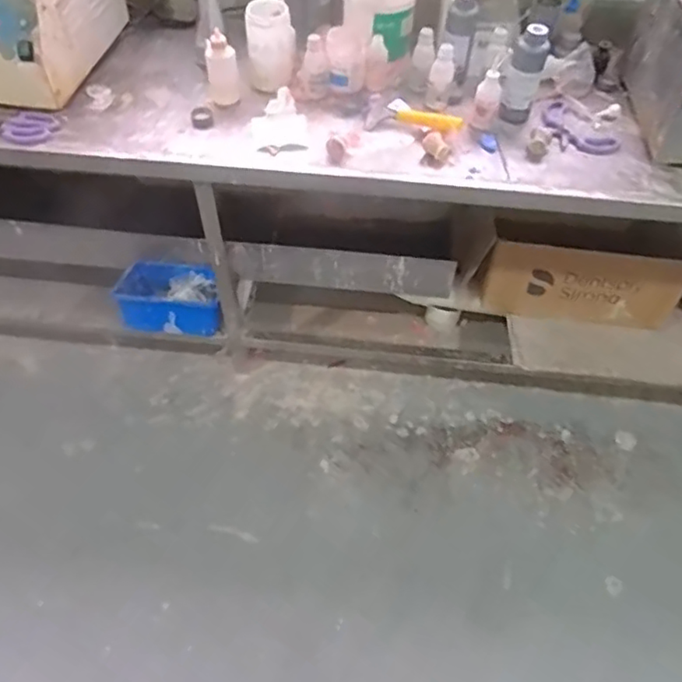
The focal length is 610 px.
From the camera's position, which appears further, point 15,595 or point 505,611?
point 15,595

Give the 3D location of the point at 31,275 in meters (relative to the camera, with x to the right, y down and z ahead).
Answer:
(-0.908, -0.191, 1.798)

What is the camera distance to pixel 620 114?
51.89 inches

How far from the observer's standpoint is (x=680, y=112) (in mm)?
1172

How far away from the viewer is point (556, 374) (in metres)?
1.63

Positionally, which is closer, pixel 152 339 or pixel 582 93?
pixel 582 93

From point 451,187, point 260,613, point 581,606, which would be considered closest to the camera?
point 451,187

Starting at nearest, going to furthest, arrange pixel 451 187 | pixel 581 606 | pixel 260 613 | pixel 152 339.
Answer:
1. pixel 451 187
2. pixel 581 606
3. pixel 260 613
4. pixel 152 339

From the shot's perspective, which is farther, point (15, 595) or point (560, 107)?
point (15, 595)

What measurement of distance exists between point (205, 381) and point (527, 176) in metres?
1.05

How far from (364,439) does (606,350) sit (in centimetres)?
67.4

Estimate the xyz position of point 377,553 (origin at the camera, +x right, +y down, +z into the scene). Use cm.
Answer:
(8.9, 52.2, 150.5)

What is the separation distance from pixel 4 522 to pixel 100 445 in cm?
35.6

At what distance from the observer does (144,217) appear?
1.82 meters

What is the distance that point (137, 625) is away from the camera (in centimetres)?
158.5

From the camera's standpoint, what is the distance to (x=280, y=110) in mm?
1303

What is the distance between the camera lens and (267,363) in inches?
71.74

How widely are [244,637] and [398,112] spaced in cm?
129.7

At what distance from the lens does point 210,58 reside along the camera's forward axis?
1277mm

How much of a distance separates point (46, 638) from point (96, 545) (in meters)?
0.25

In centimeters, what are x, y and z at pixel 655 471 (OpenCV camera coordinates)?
(83.4, 34.6, 163.1)

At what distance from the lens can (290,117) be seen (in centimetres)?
129.4

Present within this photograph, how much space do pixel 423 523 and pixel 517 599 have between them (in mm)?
264
